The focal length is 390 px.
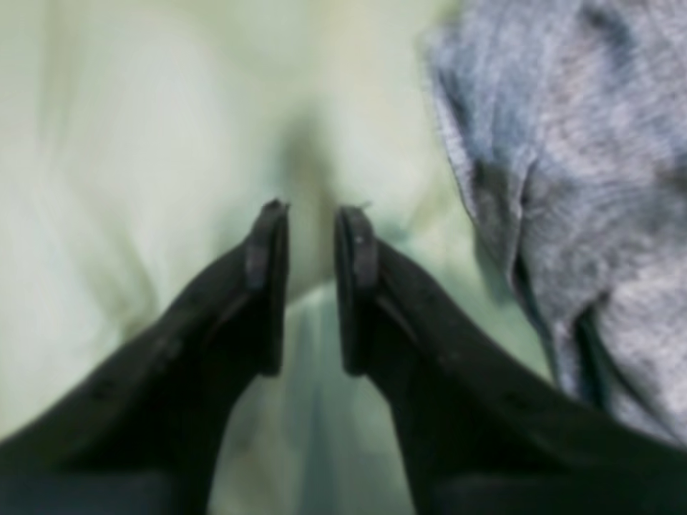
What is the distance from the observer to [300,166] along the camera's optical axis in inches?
6.28

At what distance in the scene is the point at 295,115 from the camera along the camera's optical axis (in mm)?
157

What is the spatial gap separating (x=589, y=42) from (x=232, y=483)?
0.774 feet

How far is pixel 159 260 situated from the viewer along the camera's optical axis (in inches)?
6.67

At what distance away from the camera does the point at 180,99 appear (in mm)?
160

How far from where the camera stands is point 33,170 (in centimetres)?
17.1

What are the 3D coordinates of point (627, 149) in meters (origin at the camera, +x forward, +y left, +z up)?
(0.147, -0.102, 0.039)

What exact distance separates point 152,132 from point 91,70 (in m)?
0.039

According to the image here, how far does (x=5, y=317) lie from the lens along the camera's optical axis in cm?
18.1

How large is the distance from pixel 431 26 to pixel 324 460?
18.6 cm

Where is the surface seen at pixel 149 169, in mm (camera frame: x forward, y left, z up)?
(165, 85, 39)

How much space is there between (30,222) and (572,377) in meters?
0.243

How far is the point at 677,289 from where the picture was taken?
0.147m

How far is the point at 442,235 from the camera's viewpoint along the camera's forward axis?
15.8 cm
